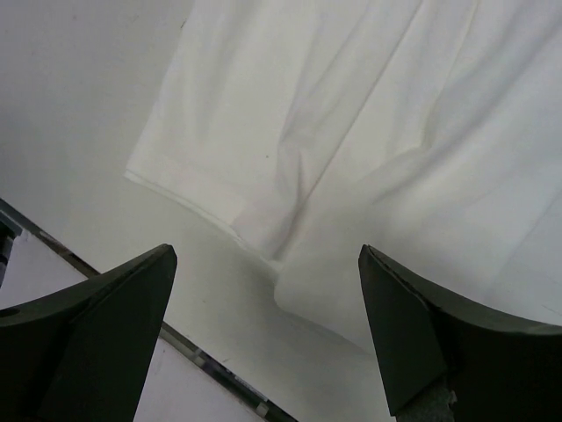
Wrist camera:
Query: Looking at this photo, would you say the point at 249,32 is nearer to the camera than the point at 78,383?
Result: Nope
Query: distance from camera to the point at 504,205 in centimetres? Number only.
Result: 17.9
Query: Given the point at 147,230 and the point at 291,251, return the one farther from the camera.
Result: point at 147,230
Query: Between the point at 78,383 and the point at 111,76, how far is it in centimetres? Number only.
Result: 23.4
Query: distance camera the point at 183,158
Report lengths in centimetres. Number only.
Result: 23.8
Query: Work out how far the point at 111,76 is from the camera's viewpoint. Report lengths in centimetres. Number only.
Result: 24.9
